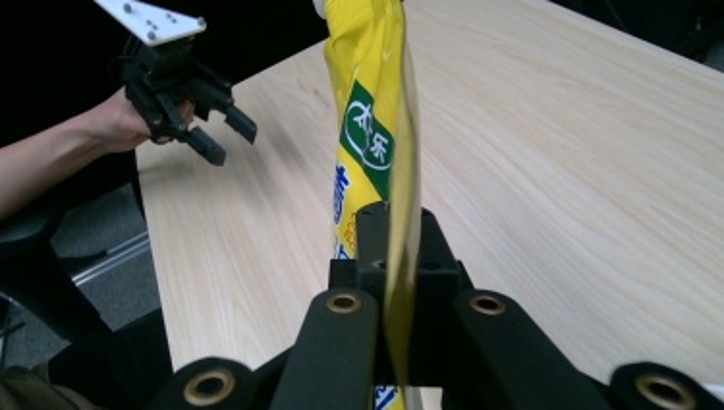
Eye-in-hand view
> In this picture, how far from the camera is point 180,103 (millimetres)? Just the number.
437
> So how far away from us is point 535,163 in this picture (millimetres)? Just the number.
411
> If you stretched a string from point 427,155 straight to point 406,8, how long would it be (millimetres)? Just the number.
328
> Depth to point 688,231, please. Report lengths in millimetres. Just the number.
336
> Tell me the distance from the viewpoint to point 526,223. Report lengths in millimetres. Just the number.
373
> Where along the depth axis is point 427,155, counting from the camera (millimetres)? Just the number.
450
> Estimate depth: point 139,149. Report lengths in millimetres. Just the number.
586
